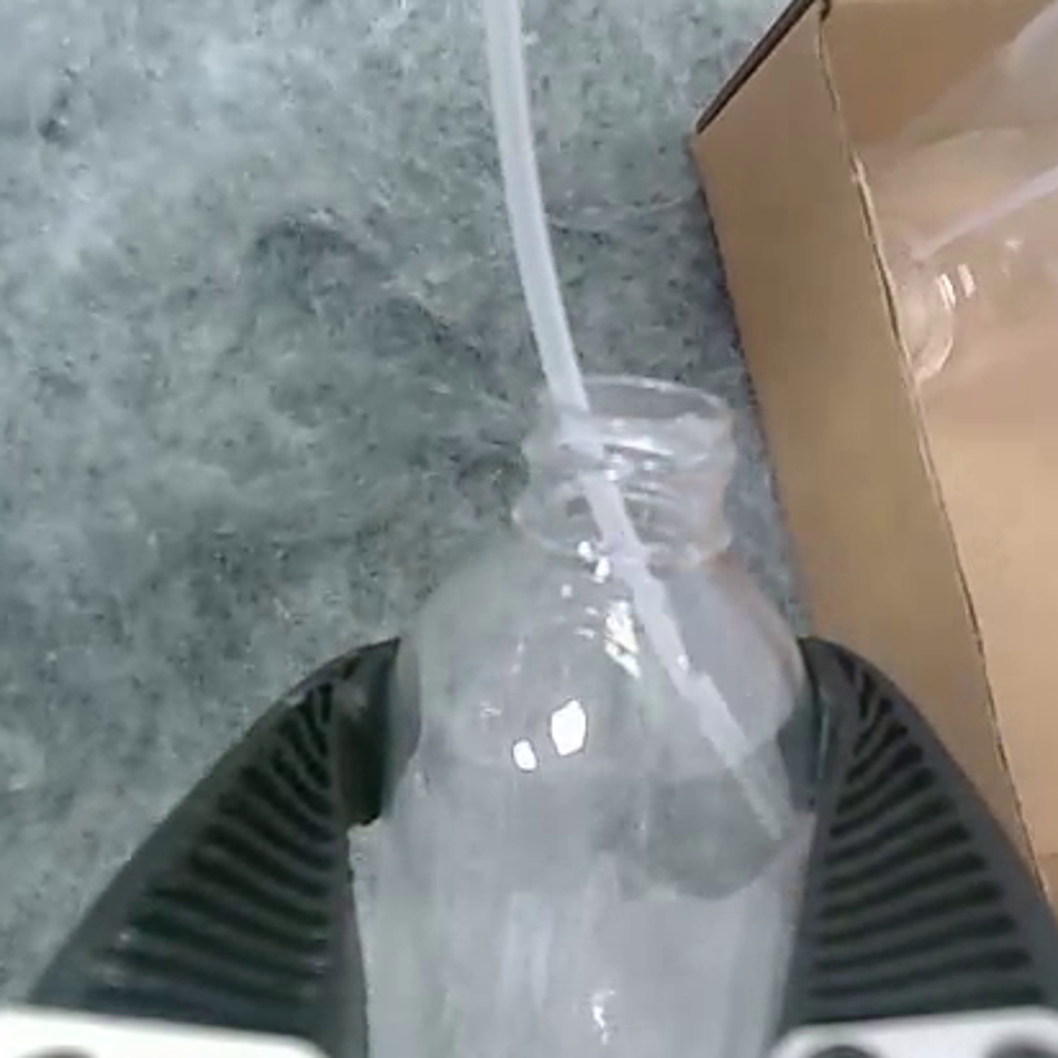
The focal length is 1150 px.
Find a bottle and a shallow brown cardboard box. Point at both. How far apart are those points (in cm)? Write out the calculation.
Bottle: at (586, 874), depth ≈ 12.7 cm
Shallow brown cardboard box: at (1054, 553), depth ≈ 22.6 cm
Gap across the image ≈ 9.1 cm
Depth gap = 22.6 − 12.7 = 9.9 cm
Total distance = √(gap across the image² + depth gap²) = √(9.1² + 9.9²) = 13.4 cm
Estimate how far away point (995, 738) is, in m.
0.164
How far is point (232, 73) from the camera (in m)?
0.191
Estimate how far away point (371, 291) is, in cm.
19.2
